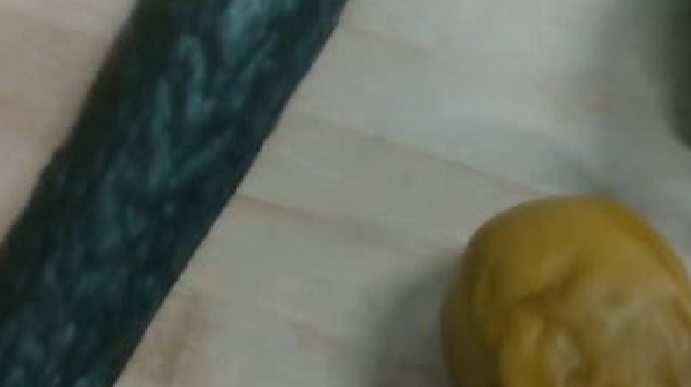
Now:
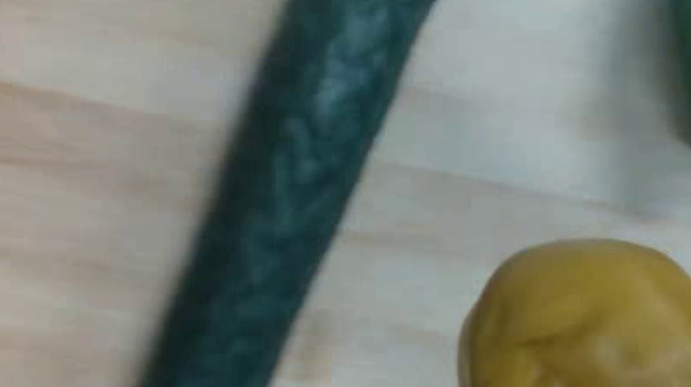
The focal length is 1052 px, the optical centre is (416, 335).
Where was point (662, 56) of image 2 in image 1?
[669, 31]
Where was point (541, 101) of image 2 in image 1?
[514, 66]
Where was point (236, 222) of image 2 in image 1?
[92, 163]
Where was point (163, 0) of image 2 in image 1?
out of view
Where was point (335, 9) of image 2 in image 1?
out of view
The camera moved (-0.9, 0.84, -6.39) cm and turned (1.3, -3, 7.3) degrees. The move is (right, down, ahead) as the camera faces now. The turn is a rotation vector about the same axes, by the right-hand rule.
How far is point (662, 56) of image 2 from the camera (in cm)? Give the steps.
Match in image 1: (669, 31)
Lens distortion: small
Corrected for the turn = (669, 31) rotated by (-1.3, 3, -7.3) degrees = (686, 20)
Shift in y = 20 - 56 = -36 px
Pixels from centre = 20 - 335 = -315 px
Depth = (focal length * move down - pixels from centre * move ahead) / shift = (1052 * 0.84 - (-315) * (-6.39)) / (-36) = (883.68 - 2012.85) / (-36) = -1129.17 / (-36) = 31.4 cm
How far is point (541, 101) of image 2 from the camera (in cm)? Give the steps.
Match in image 1: (514, 66)
Lens distortion: small
Corrected for the turn = (514, 66) rotated by (-1.3, 3, -7.3) degrees = (535, 76)
Shift in y = 76 - 101 = -25 px
Pixels from centre = 76 - 335 = -259 px
Depth = (focal length * move down - pixels from centre * move ahead) / shift = (1052 * 0.84 - (-259) * (-6.39)) / (-25) = (883.68 - 1655.01) / (-25) = -771.33 / (-25) = 30.9 cm
